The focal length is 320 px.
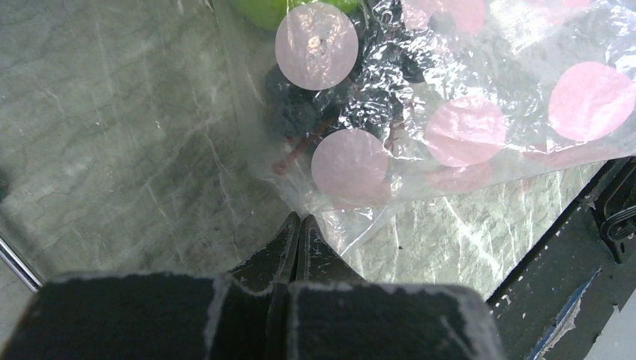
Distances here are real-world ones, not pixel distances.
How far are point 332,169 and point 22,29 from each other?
0.430ft

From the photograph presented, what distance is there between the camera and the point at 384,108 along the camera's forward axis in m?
0.11

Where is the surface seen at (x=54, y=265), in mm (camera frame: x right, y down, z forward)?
(-104, 33, 127)

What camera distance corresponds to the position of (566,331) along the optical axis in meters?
0.27

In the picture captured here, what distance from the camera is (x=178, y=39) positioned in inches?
5.82

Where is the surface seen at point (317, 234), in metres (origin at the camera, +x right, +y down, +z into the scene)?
(0.000, 0.018, 0.113)

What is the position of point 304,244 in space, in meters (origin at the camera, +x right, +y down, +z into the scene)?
(-0.004, 0.020, 0.103)

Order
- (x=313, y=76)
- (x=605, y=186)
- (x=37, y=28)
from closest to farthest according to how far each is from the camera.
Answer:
1. (x=313, y=76)
2. (x=37, y=28)
3. (x=605, y=186)

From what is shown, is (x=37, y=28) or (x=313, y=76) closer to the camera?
(x=313, y=76)

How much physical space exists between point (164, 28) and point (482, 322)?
6.49 inches

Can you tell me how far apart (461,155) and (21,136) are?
0.17 meters

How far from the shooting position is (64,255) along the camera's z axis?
0.13m

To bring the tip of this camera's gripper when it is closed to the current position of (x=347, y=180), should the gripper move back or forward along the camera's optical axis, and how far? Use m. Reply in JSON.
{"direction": "back", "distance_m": 0.034}

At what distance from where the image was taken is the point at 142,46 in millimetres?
141

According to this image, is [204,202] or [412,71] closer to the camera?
[412,71]

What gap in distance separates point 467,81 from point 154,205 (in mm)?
137

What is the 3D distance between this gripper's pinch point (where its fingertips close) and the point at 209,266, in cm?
5.0

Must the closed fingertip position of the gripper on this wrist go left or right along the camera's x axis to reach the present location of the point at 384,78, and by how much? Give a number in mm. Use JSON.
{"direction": "right", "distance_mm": 29}

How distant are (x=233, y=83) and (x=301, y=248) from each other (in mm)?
95

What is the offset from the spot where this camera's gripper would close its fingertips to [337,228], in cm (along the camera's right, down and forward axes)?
(1.7, 0.8, 2.9)

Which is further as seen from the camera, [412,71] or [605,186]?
[605,186]

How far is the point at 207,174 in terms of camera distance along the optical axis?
0.15 m

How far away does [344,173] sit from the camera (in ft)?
0.38

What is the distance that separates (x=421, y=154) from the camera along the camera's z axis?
0.12 m

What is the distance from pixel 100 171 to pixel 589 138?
0.630ft

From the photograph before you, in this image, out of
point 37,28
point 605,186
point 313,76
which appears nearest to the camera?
point 313,76

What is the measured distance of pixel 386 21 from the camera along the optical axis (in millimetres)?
107
